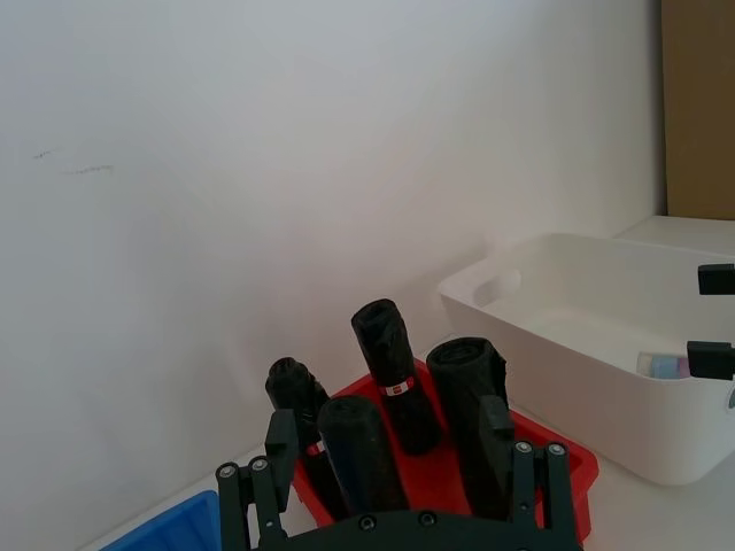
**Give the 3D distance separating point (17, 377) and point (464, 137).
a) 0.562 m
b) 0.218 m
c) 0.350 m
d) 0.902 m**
a)

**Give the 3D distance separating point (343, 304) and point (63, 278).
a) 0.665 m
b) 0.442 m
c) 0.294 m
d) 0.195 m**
c)

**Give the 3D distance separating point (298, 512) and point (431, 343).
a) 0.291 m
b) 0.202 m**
a)

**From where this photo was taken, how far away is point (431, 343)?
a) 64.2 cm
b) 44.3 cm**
a)

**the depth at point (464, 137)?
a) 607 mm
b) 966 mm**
a)

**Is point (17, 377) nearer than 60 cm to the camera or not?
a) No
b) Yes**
b)

